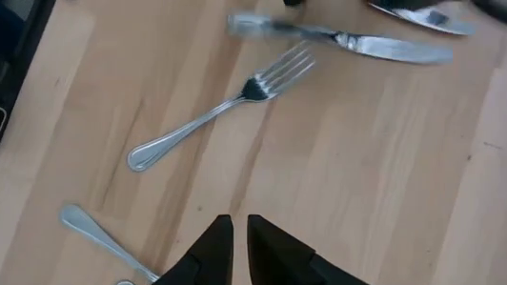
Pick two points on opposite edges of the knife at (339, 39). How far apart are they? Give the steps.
Physical size ≈ 21.8 cm
Edge pixels: (228, 21), (452, 58)
Size in pixels = √((452 - 228)² + (58 - 21)²) = 227 px
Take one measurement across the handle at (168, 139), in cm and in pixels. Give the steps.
Physical size ≈ 11.4 cm
Edge pixels: (129, 166), (231, 98)
Size in pixels = √((231 - 129)² + (166 - 98)²) = 123 px
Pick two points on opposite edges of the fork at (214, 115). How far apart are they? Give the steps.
Physical size ≈ 20.0 cm
Edge pixels: (132, 169), (311, 54)
Size in pixels = √((311 - 132)² + (169 - 54)²) = 213 px
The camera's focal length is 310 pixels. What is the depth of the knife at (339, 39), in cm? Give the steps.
Depth = focal length × physical size / size in pixels = 310 × 21.8 / 227 = 29.8 cm
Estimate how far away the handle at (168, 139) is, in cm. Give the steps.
Depth = focal length × physical size / size in pixels = 310 × 11.4 / 123 = 28.7 cm
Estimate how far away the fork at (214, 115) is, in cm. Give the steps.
Depth = focal length × physical size / size in pixels = 310 × 20.0 / 213 = 29.1 cm
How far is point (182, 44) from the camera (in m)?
0.291
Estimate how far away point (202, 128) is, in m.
0.285
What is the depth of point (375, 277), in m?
0.277
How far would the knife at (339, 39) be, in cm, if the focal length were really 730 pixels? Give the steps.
Depth = focal length × physical size / size in pixels = 730 × 21.8 / 227 = 70.1 cm
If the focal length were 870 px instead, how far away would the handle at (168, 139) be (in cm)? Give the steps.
Depth = focal length × physical size / size in pixels = 870 × 11.4 / 123 = 80.6 cm
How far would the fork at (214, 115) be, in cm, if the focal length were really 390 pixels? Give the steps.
Depth = focal length × physical size / size in pixels = 390 × 20.0 / 213 = 36.6 cm
